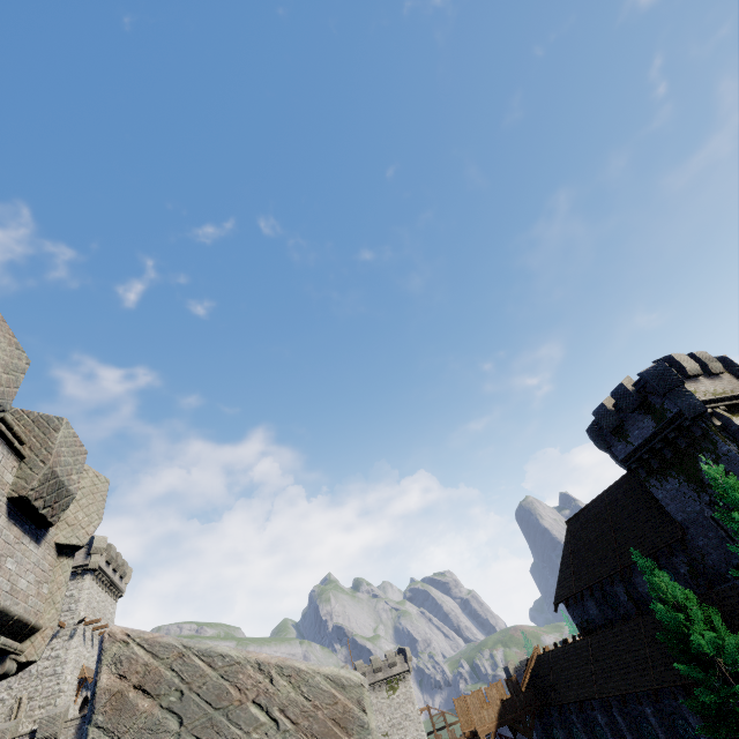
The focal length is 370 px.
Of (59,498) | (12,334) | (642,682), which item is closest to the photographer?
(12,334)

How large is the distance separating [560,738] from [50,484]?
140ft

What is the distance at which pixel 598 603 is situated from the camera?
96.9 feet

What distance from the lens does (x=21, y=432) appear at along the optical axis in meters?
7.30

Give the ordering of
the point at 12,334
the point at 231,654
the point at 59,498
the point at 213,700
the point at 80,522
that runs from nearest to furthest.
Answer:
the point at 213,700 → the point at 231,654 → the point at 12,334 → the point at 59,498 → the point at 80,522

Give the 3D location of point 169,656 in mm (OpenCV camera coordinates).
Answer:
(-973, 1393, 1794)

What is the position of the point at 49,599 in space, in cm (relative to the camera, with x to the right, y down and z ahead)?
(-665, 478, 767)

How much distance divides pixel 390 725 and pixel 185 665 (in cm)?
7215

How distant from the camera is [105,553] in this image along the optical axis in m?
41.0

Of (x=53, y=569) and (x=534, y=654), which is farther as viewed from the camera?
(x=534, y=654)

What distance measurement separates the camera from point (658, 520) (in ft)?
82.1

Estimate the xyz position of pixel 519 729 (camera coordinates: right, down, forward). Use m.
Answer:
(11.96, 28.76, 29.55)

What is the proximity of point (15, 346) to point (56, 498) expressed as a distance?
3.24 meters

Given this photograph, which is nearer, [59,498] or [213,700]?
[213,700]

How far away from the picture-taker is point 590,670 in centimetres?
2753

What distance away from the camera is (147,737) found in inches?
62.8

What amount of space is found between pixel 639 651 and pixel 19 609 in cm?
3260

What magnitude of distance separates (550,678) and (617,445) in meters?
21.9

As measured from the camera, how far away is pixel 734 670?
16484 mm

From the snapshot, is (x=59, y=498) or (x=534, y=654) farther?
(x=534, y=654)

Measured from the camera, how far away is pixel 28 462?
7.17 m

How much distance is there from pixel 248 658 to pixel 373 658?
7121 centimetres

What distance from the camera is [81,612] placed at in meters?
35.8
